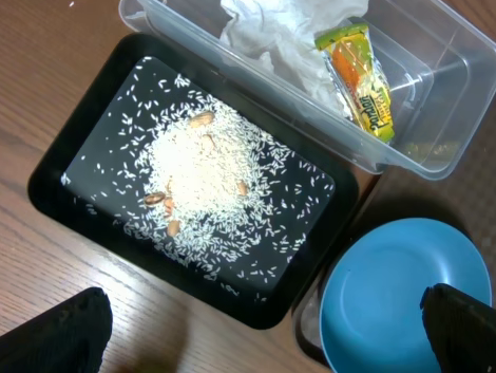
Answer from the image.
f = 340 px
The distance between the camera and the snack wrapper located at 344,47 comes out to 0.329 m.
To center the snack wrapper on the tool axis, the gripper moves 0.078 m to the right and 0.045 m up.
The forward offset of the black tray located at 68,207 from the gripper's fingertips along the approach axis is 0.219 m.
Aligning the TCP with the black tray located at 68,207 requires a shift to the left.
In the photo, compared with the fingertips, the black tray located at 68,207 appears higher.
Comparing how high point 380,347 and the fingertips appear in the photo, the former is lower.
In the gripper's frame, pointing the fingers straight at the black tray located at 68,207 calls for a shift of 0.192 m to the left and 0.096 m down.
